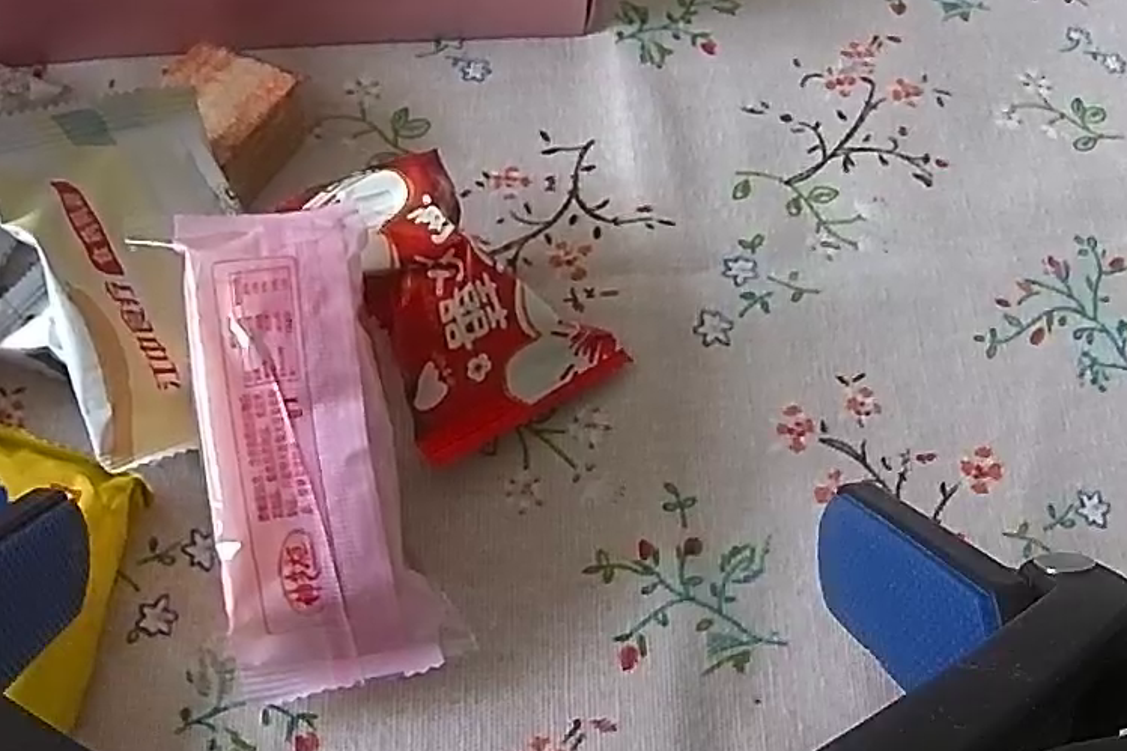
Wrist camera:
Depth of the pink packet at column 324, row 596 from the viewer? Answer in meters. Just the number. 0.198
The pink packet at column 324, row 596: how wide? Answer in meters. Just the number. 0.035
Please, the length of the pink packet at column 324, row 596? Answer in meters. Just the number. 0.093
